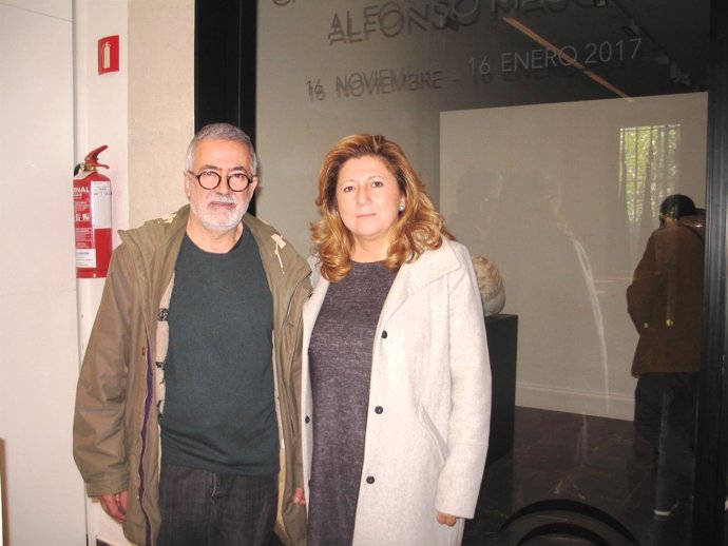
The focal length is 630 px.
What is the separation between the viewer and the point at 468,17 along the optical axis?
256 cm

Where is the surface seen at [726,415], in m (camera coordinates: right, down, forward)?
(1.18, 0.46, 2.05)

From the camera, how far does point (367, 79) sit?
9.25 ft

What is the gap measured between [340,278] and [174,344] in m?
0.56

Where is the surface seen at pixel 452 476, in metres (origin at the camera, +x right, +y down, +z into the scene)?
(0.25, 0.58, 1.79)

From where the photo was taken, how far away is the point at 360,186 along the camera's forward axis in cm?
192

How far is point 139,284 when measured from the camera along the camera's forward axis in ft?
6.44

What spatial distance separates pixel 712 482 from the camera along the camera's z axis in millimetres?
2096

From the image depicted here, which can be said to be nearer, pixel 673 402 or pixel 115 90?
pixel 673 402

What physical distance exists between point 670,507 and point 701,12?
1767 millimetres

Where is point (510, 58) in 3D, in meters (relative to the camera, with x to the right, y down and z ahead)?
(0.58, -0.85, 2.49)

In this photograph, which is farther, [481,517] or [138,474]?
[481,517]

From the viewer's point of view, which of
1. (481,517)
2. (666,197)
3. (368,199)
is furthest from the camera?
(481,517)

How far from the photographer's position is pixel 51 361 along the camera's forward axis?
2926mm

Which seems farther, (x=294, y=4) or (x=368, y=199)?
(x=294, y=4)

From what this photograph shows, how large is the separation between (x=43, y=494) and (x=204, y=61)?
212 cm

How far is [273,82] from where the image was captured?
312 cm

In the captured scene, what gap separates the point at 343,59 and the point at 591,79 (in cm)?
111

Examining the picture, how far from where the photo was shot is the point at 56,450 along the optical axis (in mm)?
2963

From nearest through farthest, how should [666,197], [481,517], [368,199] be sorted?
[368,199], [666,197], [481,517]

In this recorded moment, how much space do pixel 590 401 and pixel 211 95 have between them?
6.89 feet

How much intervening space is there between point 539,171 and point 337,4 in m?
1.23

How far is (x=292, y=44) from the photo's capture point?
307 centimetres
